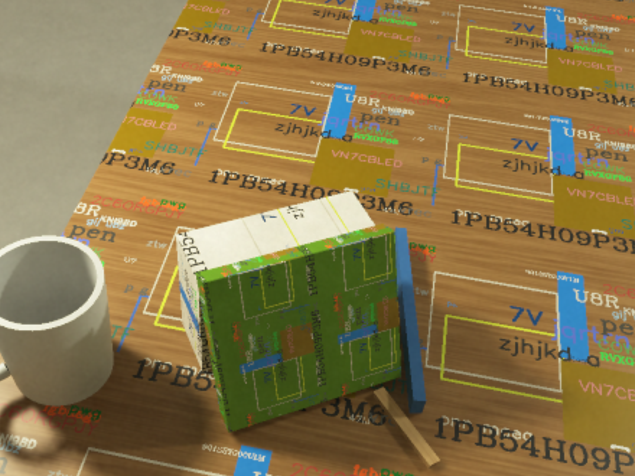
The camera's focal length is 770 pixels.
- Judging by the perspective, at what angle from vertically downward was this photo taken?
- 45 deg
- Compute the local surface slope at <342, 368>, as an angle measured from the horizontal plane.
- 66 deg
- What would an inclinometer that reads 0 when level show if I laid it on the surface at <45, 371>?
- 87 deg
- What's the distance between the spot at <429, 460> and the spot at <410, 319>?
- 11 cm
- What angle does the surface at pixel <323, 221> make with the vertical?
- 90 deg
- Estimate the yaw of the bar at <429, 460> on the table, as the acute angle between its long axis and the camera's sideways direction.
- 58 deg
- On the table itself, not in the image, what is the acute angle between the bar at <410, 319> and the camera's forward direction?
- 6 deg
